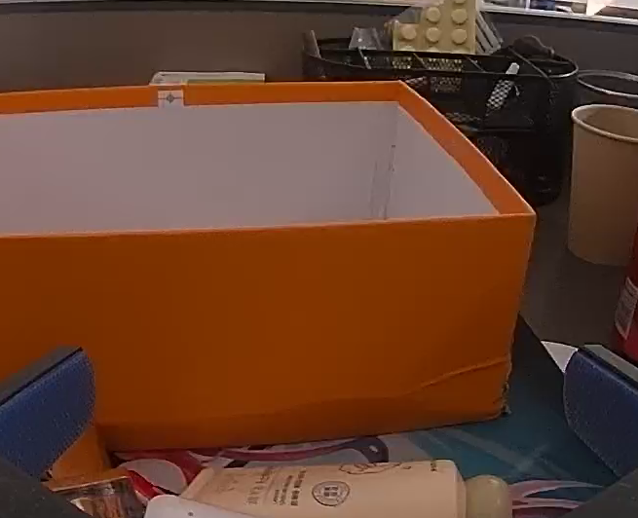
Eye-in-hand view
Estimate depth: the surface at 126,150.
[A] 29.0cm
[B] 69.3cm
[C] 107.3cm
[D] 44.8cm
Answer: D
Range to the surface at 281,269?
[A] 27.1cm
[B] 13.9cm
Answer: A
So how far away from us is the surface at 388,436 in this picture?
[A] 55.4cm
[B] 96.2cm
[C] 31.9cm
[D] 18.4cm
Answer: C
